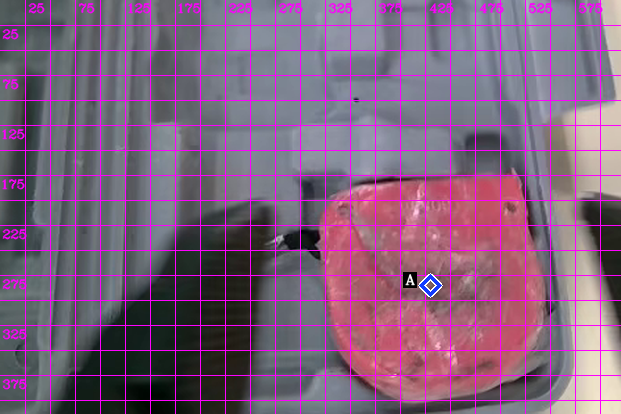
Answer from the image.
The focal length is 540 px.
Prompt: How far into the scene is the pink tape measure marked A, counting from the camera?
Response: 140 mm

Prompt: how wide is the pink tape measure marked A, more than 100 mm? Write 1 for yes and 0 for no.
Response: 0

